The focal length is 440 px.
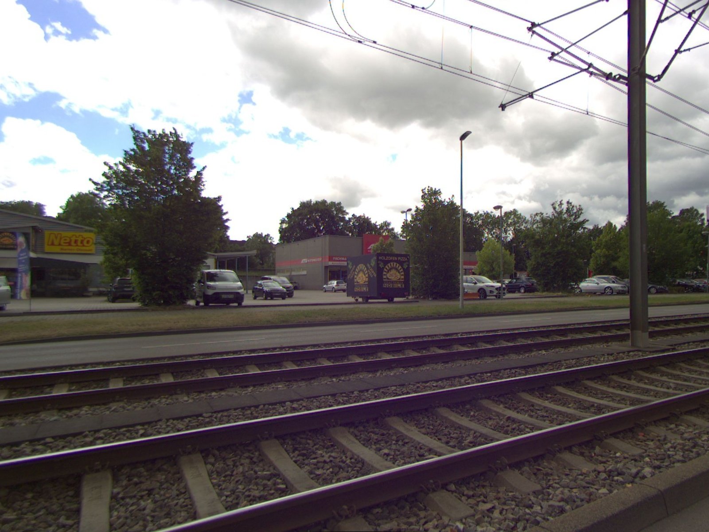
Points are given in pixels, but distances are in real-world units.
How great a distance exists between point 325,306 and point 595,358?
1287cm

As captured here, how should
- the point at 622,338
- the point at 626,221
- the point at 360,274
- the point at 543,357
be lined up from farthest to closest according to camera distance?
1. the point at 360,274
2. the point at 622,338
3. the point at 626,221
4. the point at 543,357

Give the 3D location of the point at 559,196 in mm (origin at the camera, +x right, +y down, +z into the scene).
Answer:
(17248, -5627, 36387)

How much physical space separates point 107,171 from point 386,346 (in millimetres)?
16374

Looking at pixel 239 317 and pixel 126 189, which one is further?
pixel 126 189

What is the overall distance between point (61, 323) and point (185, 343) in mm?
5481

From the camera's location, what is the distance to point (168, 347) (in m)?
9.70

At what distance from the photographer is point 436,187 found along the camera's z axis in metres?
29.5

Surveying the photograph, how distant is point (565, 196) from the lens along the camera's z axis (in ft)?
117

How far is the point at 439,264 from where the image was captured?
1080 inches

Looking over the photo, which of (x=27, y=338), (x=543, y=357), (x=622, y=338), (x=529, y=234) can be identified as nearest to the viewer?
(x=543, y=357)

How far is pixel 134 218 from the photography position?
18.0 meters

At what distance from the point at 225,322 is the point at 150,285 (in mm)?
6918

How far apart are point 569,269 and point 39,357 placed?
34.5 m

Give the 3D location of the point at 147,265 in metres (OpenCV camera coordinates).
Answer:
(-9.85, -0.02, 21.09)

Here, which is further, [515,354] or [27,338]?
[27,338]

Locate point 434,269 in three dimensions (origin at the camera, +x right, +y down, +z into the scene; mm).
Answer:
(5071, 243, 27646)

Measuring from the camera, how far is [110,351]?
9.54m

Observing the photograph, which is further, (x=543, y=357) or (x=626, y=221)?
(x=626, y=221)

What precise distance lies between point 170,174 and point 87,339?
1083 cm

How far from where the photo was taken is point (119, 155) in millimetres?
21329

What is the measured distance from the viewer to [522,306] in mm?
22089

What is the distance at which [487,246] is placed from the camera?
52.5 metres
